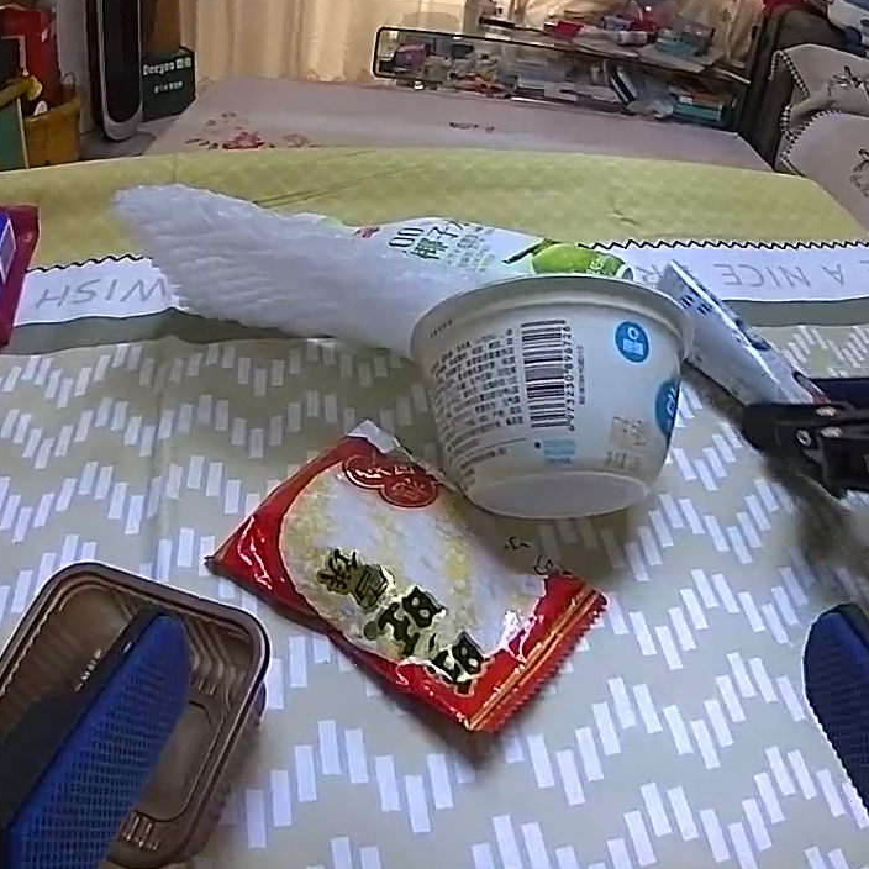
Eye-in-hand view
Not the length, the width: how wide is the white yogurt cup, in centimetres?
8 centimeters.
I need the actual distance from the red crinkled snack wrapper at x=361, y=547 to the white yogurt cup at x=553, y=380, not the on-screen one. (Unit: centimetres)
7 centimeters.
